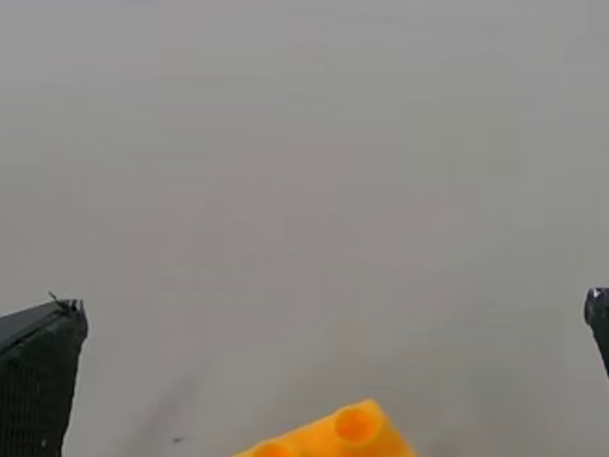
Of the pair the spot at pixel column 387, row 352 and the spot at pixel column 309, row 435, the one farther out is the spot at pixel column 387, row 352.
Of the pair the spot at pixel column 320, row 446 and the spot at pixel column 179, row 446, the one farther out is the spot at pixel column 179, row 446.
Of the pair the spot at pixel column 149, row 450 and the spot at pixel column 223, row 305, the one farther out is the spot at pixel column 223, row 305.
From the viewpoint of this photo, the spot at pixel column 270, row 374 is 17 cm away.
